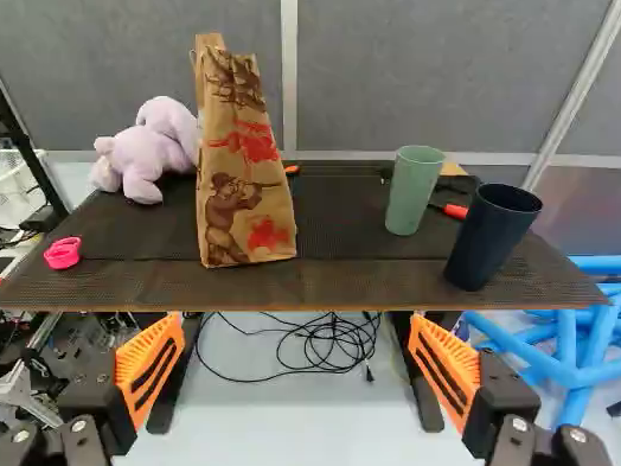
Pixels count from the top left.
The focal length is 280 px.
(1) What is the length of the tapered green plastic cup at its widest or tallest, whichever is longer? In cm, please. Return JSON.
Solution: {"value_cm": 18.3}
(2) Width across the tapered green plastic cup, please. In cm, please. Return JSON.
Solution: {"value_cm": 7.5}
(3) Straight-line distance, the tapered green plastic cup at x=418, y=164 to the brown paper bag at x=244, y=208? In cm, please. Return JSON.
Solution: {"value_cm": 32.5}
